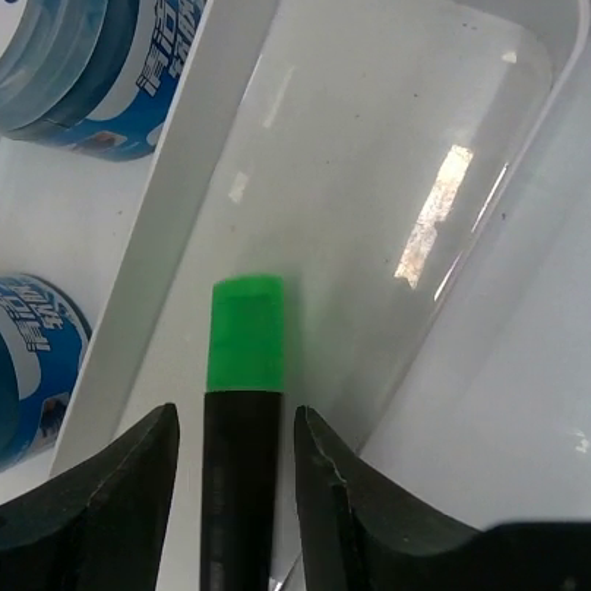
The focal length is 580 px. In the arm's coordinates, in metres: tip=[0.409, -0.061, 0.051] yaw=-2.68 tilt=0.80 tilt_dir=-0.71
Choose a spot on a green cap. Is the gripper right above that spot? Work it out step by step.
Green cap: pixel (246, 344)
Where the gripper would land: (237, 422)
Gap right in the picture ≈ 0.000 m
Gap up in the picture ≈ 0.020 m
Picture right, in the arm's axes = (cos(yaw), sin(yaw)) = (cos(-2.68), sin(-2.68)) = (-0.895, -0.445)
Picture up, in the arm's axes = (-sin(yaw), cos(yaw)) = (0.445, -0.895)
Move = gap right · picture right + gap up · picture up = 0.000 · (-0.895, -0.445) + 0.020 · (0.445, -0.895) = (0.009, -0.018) m
Target = tip + move = (0.409, -0.061) + (0.009, -0.018) = (0.418, -0.079) m
Distance to move = √(0.009² + (-0.018)²) = 0.02012 m
Lined up (within 0.02 m)? 0.02012 ≥ 0.02, so no
